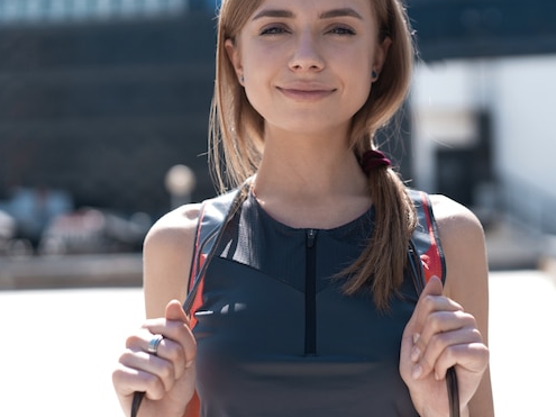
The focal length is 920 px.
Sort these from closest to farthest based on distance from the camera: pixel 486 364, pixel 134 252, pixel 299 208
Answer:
pixel 486 364 → pixel 299 208 → pixel 134 252

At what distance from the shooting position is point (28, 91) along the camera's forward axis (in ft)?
120

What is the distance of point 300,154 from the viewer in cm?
224

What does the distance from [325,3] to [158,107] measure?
34.3 meters

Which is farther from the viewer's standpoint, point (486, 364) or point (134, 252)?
point (134, 252)

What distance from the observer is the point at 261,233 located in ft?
6.84

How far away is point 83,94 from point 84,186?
3.66 metres

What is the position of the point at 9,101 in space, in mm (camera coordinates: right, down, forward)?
(-10537, -4191, 36573)

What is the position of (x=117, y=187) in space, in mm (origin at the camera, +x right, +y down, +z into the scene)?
(-6136, -816, 35498)

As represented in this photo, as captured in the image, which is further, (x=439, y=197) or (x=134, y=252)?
(x=134, y=252)

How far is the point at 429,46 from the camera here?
32.9m

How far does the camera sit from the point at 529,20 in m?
33.4

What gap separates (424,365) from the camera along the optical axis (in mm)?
1803

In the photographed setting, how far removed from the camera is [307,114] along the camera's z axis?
83.0 inches

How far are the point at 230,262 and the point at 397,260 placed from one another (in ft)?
1.20

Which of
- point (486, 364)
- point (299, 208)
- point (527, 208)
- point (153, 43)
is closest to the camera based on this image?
point (486, 364)

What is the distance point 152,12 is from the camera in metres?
36.0

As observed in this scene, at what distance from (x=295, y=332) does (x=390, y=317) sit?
205 millimetres

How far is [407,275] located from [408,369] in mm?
245

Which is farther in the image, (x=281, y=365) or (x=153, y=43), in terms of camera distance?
(x=153, y=43)

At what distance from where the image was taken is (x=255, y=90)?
6.95 feet

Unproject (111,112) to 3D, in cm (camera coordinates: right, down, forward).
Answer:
(-646, -371, 3612)

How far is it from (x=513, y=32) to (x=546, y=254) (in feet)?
58.6
